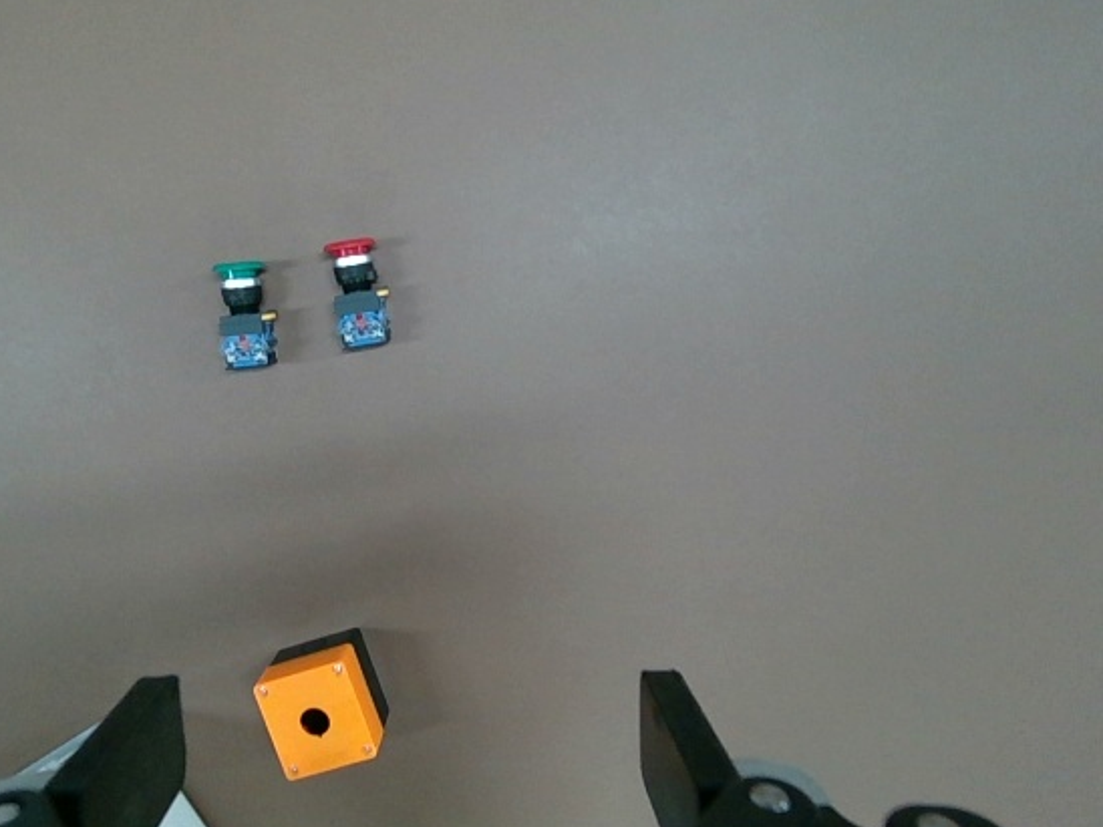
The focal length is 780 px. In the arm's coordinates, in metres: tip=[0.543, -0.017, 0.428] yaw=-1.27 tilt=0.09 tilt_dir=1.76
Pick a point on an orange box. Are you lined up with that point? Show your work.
Orange box: pixel (321, 709)
Spot straight below the gripper: (494, 421)
Error right in the image ≈ -0.128 m
Error up in the image ≈ -0.205 m
Image right, in the arm's axes = (cos(yaw), sin(yaw)) = (cos(-1.27), sin(-1.27)) = (0.296, -0.955)
Image up, in the arm's axes = (-sin(yaw), cos(yaw)) = (0.955, 0.296)
Move = error right * image right + error up * image up = -0.128 * (0.296, -0.955) + (-0.205) * (0.955, 0.296) = (-0.234, 0.062) m
New position = tip + move = (0.543, -0.017) + (-0.234, 0.062) = (0.309, 0.045) m
Length of the move = sqrt((-0.234)^2 + 0.062^2) = 0.242 m
Lined up (within 0.02 m)? 0.242 >= 0.02, so no
